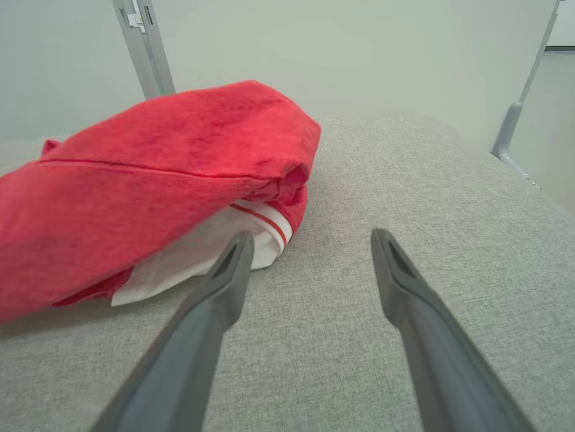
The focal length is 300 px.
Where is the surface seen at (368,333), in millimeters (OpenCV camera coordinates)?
(50, 73, 182)

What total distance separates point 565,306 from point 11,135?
1.070m

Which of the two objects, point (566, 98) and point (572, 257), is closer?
point (572, 257)

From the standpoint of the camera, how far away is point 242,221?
7.84 inches

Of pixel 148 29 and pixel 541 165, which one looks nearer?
pixel 148 29

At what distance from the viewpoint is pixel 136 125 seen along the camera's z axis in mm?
164

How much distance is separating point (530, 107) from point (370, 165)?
180.9 centimetres

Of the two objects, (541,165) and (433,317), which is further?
(541,165)

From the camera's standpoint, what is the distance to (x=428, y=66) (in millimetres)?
745

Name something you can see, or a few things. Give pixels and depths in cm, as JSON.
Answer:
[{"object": "metal post", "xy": [142, 48], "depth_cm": 66.3}, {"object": "garment", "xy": [128, 198], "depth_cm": 15.8}]

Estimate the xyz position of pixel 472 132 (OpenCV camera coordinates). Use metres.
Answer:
(0.570, -0.255, 0.878)

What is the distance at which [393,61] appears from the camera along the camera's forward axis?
2.399 feet

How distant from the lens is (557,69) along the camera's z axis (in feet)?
6.693

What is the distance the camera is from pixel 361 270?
0.214 metres

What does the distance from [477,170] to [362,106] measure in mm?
539

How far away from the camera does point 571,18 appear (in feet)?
7.625

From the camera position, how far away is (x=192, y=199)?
0.160 m

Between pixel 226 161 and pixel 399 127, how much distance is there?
0.328 metres
